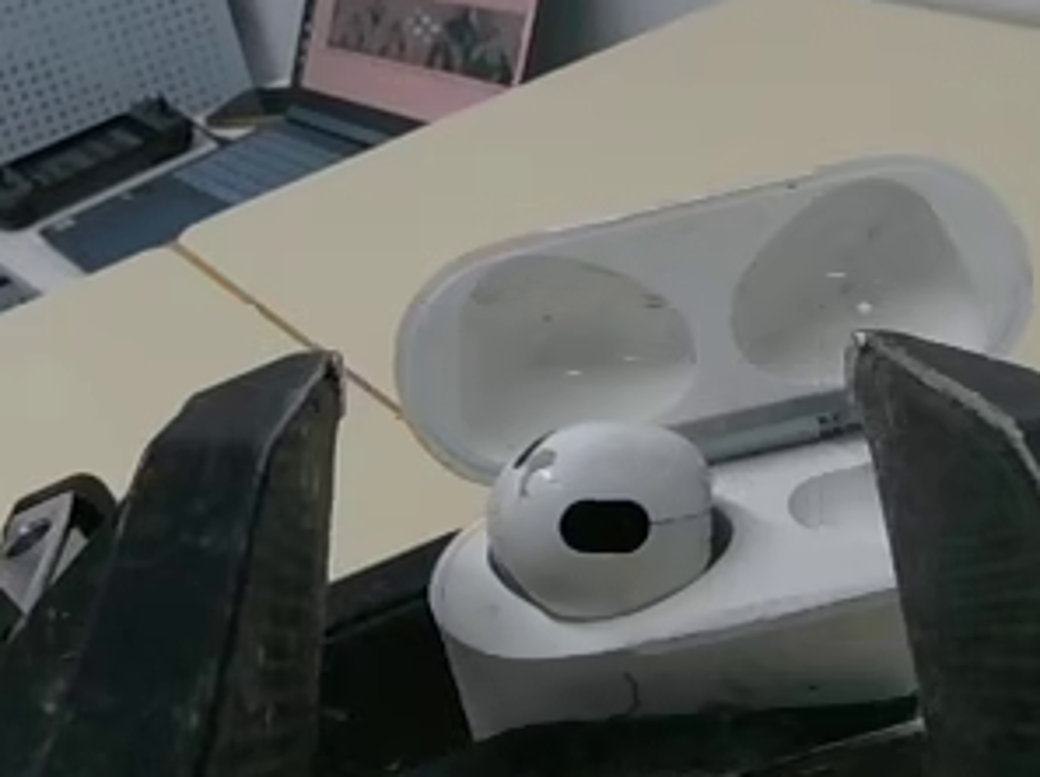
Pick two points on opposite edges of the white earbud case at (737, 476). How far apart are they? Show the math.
Real span ≈ 4.3 cm
Endpoints: (695, 204), (773, 705)
Span in pixels = √((773 - 695)² + (705 - 204)²) = 507 px
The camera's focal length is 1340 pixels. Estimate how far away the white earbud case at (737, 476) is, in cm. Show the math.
Distance = focal length · real span / span in pixels = 1340 · 4.3 / 507 = 11.4 cm
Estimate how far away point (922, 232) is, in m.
0.121
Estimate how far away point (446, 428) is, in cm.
11.8
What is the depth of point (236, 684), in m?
0.064
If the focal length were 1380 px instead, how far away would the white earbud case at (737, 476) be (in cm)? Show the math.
Distance = focal length · real span / span in pixels = 1380 · 4.3 / 507 = 11.7 cm
